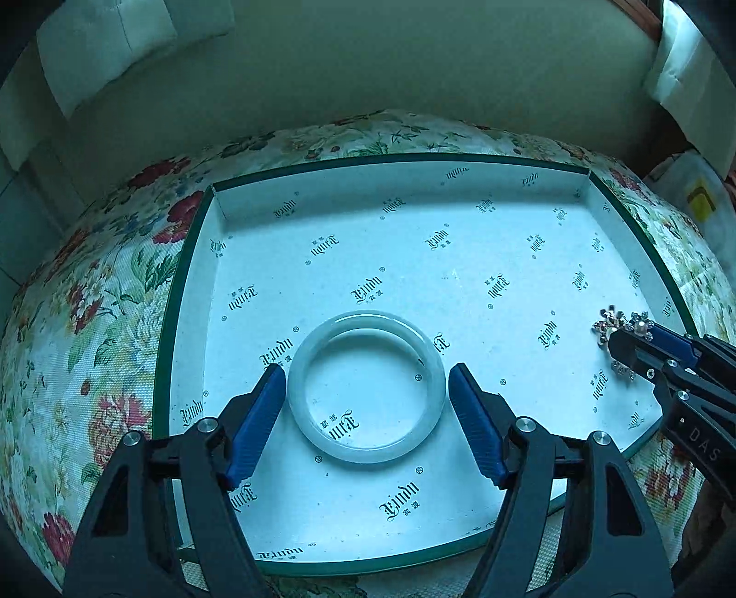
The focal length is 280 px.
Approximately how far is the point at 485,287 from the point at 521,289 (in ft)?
0.081

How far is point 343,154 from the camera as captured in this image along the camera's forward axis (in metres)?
0.242

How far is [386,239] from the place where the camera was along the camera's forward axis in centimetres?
17.6

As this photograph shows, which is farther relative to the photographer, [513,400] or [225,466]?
[513,400]

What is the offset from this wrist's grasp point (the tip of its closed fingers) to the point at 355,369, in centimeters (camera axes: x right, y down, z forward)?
(-0.6, -0.1, 0.1)

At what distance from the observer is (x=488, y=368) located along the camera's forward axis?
13.0 centimetres

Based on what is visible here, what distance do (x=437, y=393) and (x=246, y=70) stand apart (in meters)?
0.412

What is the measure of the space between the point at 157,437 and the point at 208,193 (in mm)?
151

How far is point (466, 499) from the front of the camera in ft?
0.316

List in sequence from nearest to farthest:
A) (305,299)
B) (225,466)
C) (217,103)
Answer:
(225,466) < (305,299) < (217,103)

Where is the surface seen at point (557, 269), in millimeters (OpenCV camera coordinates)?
(132, -19, 165)

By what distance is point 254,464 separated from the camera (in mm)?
73

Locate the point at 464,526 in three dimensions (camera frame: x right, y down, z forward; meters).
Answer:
(0.043, 0.101, 0.089)

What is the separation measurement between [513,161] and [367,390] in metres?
0.199

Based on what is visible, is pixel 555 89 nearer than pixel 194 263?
No

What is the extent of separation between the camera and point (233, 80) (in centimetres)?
26.2

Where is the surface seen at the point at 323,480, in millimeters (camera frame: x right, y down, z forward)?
(-19, 79, 103)

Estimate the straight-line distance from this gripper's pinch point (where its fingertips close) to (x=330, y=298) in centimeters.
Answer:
4.5

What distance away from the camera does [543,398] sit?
12.0cm

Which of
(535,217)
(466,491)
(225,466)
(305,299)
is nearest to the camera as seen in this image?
(225,466)

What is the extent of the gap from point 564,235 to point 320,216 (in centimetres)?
18.9

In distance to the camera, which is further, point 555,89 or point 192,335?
point 555,89

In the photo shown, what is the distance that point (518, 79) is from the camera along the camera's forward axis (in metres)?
0.305

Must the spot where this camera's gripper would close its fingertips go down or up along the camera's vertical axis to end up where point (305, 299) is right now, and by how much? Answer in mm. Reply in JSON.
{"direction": "up", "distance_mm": 33}

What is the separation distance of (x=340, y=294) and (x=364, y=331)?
0.086 ft

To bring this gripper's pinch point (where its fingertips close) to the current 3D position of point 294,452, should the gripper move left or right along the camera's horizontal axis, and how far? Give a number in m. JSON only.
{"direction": "left", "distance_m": 0.032}

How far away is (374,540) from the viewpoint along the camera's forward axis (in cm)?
8.7
